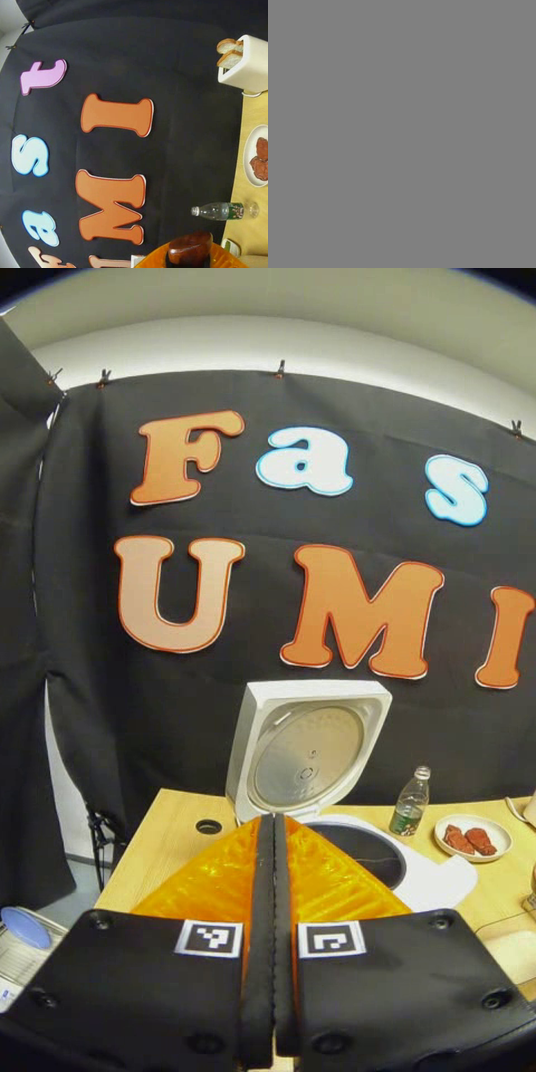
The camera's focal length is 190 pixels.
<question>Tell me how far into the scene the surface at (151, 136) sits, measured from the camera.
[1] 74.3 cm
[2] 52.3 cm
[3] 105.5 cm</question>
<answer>[1] 74.3 cm</answer>
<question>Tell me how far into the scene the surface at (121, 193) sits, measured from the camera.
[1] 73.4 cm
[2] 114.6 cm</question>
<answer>[1] 73.4 cm</answer>
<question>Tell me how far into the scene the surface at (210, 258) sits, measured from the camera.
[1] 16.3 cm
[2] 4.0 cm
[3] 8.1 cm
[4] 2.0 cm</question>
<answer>[3] 8.1 cm</answer>
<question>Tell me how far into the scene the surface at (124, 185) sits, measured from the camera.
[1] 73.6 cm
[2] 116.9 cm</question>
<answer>[1] 73.6 cm</answer>
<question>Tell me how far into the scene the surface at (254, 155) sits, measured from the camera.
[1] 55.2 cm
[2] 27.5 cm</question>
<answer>[1] 55.2 cm</answer>
